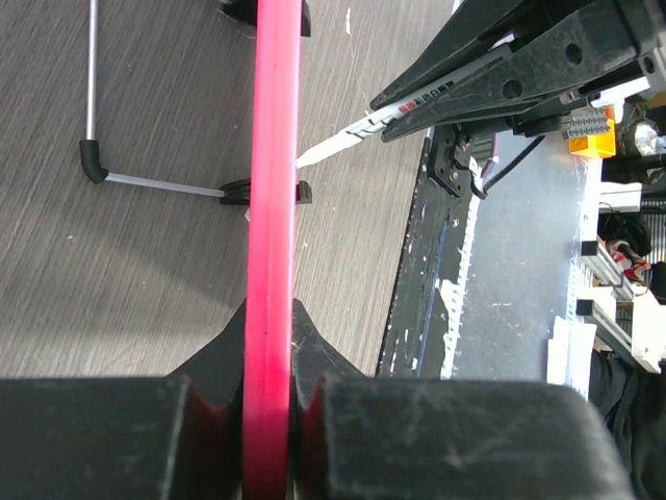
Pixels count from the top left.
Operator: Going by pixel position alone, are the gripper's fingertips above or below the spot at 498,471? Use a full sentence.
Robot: The gripper's fingertips appear above the spot at 498,471 in the picture.
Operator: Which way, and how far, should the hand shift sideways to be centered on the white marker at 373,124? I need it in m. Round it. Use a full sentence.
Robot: The side offset from the fingertips to the white marker at 373,124 works out to 0.05 meters right.
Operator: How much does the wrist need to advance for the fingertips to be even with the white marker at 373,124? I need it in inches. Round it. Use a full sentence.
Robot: Looking down the gripper's axis, the fingertips are behind the white marker at 373,124 by 5 inches.
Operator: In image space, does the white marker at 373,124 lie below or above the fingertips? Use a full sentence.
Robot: The white marker at 373,124 appears above the fingertips in the camera image.
